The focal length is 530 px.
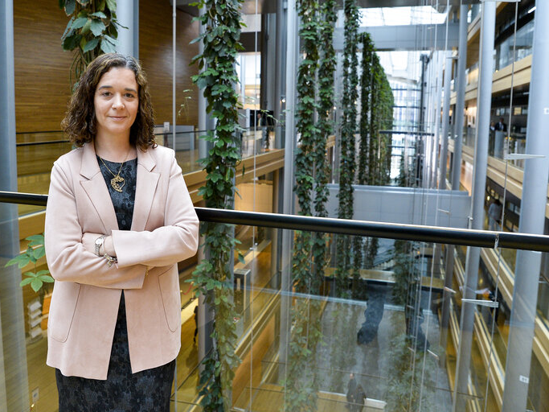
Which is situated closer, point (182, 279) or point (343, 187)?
point (182, 279)

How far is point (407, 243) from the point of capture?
6509mm

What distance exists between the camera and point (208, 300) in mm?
2167

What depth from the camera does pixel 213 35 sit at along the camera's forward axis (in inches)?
167

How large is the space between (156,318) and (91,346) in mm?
198

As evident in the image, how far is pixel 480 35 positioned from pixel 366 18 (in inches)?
178

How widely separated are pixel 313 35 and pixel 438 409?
722 centimetres

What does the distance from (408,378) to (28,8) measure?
36.1ft

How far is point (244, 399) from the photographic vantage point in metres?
2.19

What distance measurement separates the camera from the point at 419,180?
33.2 feet

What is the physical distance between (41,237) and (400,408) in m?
1.85

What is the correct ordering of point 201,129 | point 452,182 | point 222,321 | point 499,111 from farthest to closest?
point 201,129, point 452,182, point 499,111, point 222,321

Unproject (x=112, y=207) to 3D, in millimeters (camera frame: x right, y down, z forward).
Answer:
(-469, 4, 1524)

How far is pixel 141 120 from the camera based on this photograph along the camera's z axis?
1.62 m

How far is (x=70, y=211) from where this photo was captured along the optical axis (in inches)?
58.4

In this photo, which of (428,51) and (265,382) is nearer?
(265,382)

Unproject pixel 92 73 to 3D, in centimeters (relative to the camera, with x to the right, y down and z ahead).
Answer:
(-53, -38, 153)

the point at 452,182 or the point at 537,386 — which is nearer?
the point at 537,386

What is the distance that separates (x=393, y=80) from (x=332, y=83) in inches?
62.9

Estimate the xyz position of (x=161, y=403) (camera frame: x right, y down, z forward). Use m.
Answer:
(-0.35, 0.62, 1.65)

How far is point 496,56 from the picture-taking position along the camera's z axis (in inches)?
232

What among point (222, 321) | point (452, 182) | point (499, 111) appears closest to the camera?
point (222, 321)

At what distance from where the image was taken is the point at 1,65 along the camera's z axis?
4228mm
